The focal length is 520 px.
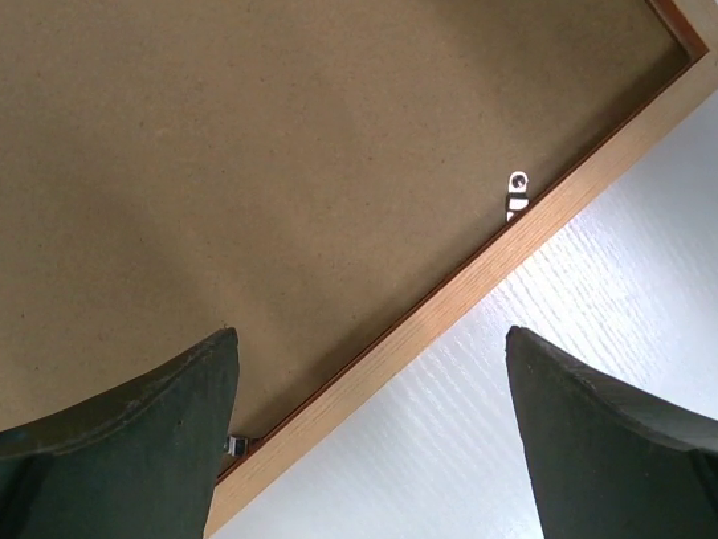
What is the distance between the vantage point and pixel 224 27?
8.43 inches

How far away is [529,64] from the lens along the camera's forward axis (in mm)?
220

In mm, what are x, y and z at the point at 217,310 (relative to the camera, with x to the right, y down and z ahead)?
(-59, 17, 218)

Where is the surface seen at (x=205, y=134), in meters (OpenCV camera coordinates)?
(-0.063, -0.055, 0.216)

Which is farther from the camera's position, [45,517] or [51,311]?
[51,311]

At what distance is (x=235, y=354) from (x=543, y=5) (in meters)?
0.191

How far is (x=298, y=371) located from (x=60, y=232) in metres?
0.112

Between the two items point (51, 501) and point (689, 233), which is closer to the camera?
point (51, 501)

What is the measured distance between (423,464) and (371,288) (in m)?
0.083

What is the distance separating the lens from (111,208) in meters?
0.215

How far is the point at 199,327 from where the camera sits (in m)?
0.217

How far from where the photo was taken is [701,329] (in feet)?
0.775

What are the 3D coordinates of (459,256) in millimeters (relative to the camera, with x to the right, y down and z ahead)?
(43, -6, 221)

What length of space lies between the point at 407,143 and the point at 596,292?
109 mm

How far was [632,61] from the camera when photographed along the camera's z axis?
8.70 inches

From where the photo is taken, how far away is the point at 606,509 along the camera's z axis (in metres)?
0.085

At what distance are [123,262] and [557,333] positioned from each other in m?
0.190

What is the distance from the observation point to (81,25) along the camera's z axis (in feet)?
0.694

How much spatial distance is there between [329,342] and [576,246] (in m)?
0.119

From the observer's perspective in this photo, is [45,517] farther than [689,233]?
No

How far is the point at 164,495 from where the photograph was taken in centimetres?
9.8
